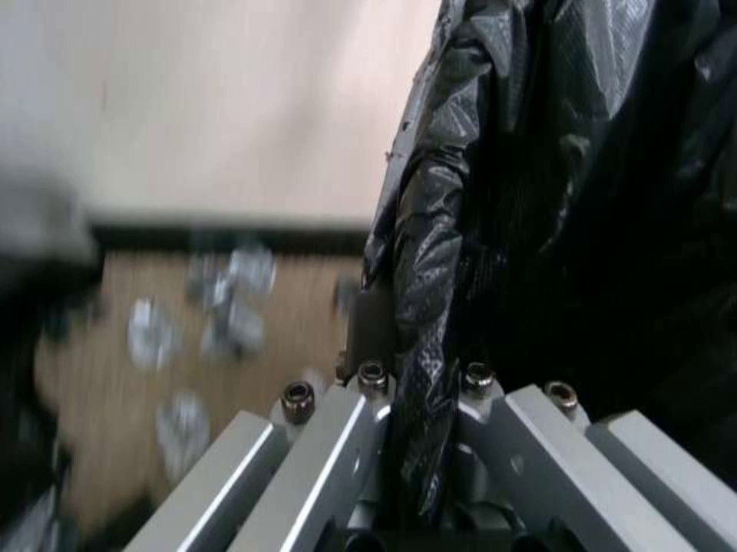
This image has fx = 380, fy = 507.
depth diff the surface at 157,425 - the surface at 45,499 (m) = 0.078
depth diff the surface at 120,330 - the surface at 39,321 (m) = 0.057
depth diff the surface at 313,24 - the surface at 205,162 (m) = -0.063
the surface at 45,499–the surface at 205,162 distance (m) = 0.266
